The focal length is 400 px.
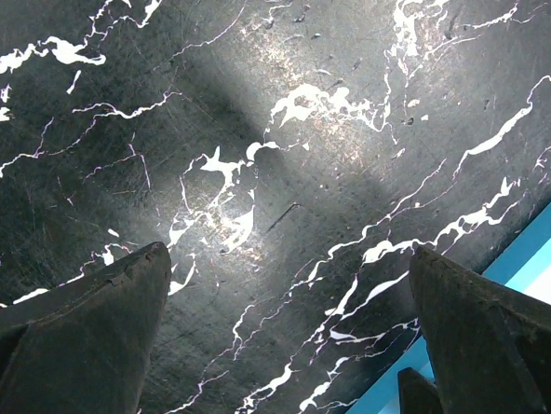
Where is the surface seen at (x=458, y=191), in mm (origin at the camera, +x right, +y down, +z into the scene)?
(115, -10, 247)

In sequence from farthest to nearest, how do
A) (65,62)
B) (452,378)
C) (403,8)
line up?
(403,8)
(65,62)
(452,378)

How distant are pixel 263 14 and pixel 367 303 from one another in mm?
184

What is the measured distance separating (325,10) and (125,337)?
165 mm

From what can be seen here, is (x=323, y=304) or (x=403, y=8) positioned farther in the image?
(x=323, y=304)

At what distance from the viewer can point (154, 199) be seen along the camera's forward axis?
0.208 m

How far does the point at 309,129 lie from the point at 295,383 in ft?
0.576

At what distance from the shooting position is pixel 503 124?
237mm

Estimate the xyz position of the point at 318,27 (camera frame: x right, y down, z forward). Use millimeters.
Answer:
(21, -87, 194)

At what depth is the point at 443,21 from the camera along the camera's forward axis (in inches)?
8.09

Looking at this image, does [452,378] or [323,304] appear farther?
[323,304]

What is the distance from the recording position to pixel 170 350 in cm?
24.4

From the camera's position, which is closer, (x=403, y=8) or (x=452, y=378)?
(x=452, y=378)

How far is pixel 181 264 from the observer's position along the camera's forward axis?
225mm

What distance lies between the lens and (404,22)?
0.201 meters

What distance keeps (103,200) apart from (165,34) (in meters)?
0.084

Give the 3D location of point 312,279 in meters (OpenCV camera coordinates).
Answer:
(0.023, 0.044, 0.247)

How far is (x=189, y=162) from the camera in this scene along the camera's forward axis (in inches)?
8.06

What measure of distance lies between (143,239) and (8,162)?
0.070m

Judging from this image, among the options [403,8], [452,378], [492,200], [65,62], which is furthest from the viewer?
[492,200]

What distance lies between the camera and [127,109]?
189 millimetres

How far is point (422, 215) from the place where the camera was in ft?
0.814

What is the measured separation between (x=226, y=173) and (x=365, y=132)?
79 millimetres
